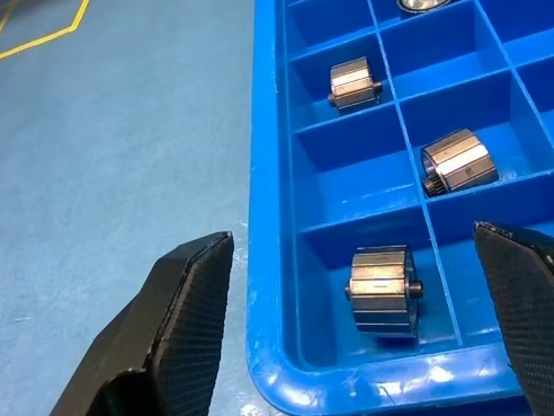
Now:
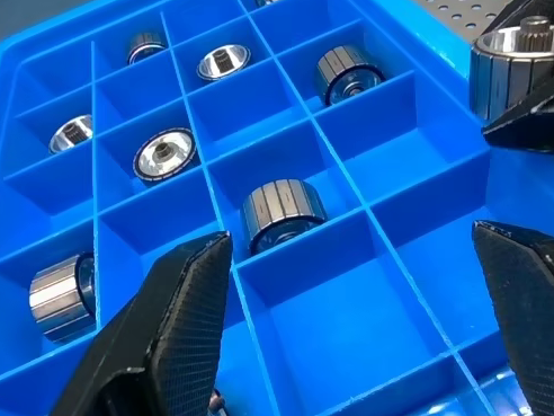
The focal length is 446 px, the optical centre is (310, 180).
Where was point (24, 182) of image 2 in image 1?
[302, 9]
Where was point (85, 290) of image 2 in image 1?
[371, 81]
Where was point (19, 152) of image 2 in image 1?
out of view
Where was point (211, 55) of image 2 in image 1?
out of view
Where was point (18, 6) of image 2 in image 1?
out of view
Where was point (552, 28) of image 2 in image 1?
out of view
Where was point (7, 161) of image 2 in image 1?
out of view
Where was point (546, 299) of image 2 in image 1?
on the gripper
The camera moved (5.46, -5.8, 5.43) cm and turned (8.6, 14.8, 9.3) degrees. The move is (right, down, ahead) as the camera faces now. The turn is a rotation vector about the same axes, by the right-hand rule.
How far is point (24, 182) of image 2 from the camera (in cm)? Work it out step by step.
Same point in image 1: (302, 9)
Lens distortion: small
Without the rotation = (302, 9) rotated by (-8.6, -14.8, -9.3) degrees = (164, 89)
Disparity in x = 164 − 24 = 140 px
Pixels from centre = 164 − 310 = -146 px
Depth = (focal length × move right − pixels from centre × move ahead) ÷ disparity = (446 × 5.46 − (-146) × 5.43) ÷ 140 = (2435.16 − (-792.78)) ÷ 140 = 3227.94 ÷ 140 = 23.1 cm
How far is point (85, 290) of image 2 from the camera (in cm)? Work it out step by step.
Same point in image 1: (371, 81)
Lens distortion: small
Without the rotation = (371, 81) rotated by (-8.6, -14.8, -9.3) degrees = (244, 150)
Disparity in x = 244 − 85 = 159 px
Pixels from centre = 244 − 310 = -66 px
Depth = (focal length × move right − pixels from centre × move ahead) ÷ disparity = (446 × 5.46 − (-66) × 5.43) ÷ 159 = (2435.16 − (-358.38)) ÷ 159 = 2793.54 ÷ 159 = 17.6 cm
